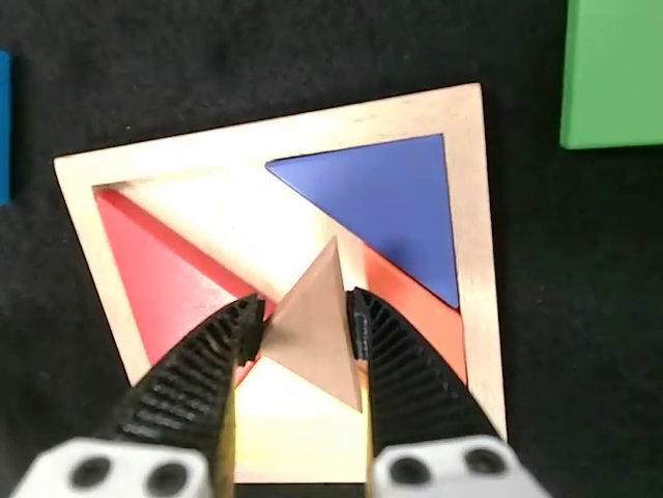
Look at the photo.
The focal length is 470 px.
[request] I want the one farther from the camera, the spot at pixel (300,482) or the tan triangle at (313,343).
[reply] The spot at pixel (300,482)
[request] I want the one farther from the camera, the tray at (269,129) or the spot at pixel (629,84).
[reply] The tray at (269,129)
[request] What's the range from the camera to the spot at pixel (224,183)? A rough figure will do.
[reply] 14 cm
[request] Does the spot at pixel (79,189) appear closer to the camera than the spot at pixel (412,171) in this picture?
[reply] No
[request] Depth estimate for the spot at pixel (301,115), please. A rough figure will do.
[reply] 13 cm
